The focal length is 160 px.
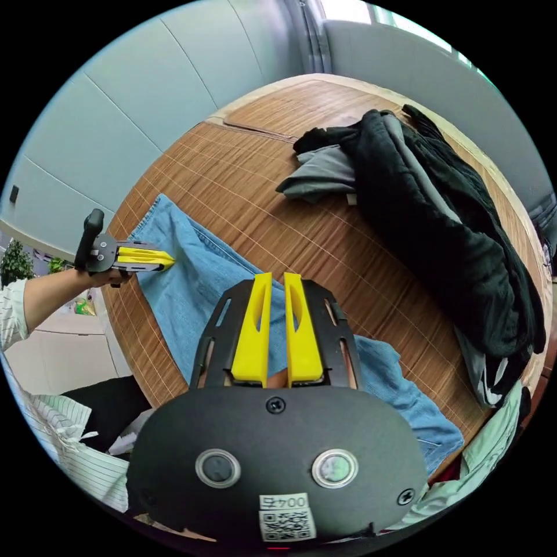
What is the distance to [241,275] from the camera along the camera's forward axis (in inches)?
12.53

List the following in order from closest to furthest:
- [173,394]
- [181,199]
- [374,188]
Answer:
[374,188], [173,394], [181,199]

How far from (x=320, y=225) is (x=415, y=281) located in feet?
0.772

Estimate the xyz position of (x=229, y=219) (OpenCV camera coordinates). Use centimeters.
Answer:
(-12.4, -15.4, 36.9)

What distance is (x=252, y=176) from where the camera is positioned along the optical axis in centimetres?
38.0

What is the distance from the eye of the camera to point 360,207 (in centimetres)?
29.9

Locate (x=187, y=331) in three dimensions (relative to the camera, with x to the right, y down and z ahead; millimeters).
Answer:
(-211, 112, 323)

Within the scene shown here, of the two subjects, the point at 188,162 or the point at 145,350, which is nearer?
the point at 145,350

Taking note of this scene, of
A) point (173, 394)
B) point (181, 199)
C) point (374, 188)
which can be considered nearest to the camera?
point (374, 188)

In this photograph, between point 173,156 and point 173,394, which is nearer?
point 173,394

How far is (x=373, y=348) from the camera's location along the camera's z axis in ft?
0.695

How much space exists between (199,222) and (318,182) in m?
0.313

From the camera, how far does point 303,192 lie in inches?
11.72

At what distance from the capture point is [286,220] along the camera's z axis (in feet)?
1.115

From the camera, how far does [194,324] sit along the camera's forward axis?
1.063 feet

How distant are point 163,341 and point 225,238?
1.044 feet

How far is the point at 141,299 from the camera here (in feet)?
1.272

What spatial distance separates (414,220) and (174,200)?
62.6 centimetres

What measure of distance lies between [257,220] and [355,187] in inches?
9.12

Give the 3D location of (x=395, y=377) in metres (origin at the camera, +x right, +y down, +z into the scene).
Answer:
(0.194, 0.158, 0.199)

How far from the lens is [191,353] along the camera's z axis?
311 mm

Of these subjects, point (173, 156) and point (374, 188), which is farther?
point (173, 156)

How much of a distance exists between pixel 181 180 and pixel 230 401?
2.125ft
